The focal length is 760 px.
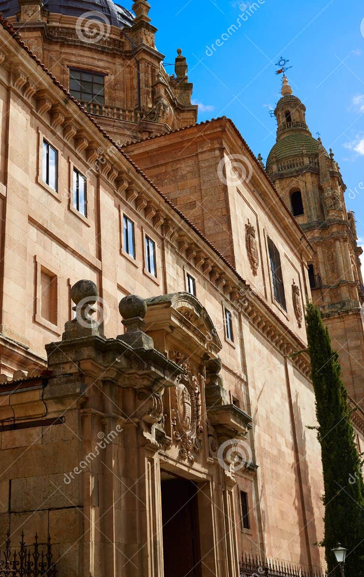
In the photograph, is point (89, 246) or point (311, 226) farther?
point (311, 226)

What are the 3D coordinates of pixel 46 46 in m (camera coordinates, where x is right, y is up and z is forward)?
(-7.33, 13.04, 40.52)

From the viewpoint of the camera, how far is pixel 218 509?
11.1m

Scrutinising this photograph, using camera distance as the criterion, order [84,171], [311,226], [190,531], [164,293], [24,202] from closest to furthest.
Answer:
1. [190,531]
2. [24,202]
3. [84,171]
4. [164,293]
5. [311,226]

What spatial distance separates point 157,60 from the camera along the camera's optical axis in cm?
4523

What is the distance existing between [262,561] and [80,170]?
13.2 m

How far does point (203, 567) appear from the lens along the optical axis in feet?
35.3

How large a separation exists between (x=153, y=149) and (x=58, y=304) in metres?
15.3

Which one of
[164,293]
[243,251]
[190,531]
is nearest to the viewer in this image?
[190,531]

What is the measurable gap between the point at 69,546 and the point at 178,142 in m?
24.0

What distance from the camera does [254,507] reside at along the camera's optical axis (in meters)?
24.6

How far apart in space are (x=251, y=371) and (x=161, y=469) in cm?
1757

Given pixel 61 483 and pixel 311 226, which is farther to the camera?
pixel 311 226

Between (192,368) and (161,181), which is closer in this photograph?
(192,368)

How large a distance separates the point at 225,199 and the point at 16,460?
2143 centimetres

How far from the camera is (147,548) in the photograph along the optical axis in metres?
8.62

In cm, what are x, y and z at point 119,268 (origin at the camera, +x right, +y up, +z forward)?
(-163, 54, 2000)

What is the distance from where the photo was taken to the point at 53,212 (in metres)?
17.4

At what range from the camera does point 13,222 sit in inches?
616

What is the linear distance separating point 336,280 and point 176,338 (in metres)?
52.3

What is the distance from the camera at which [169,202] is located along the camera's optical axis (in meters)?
22.9

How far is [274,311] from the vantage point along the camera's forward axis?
3234cm

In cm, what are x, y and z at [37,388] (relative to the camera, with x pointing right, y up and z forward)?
(-159, -110, 846)
